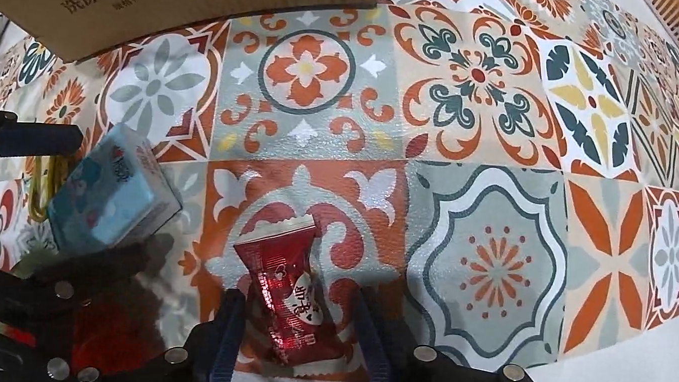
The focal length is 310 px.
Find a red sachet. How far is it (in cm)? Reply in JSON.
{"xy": [275, 251], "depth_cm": 11.8}
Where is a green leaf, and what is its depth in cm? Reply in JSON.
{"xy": [183, 82], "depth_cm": 15.5}
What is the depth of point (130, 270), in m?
0.114
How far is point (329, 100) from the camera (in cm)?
13.9
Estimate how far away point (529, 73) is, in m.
0.125
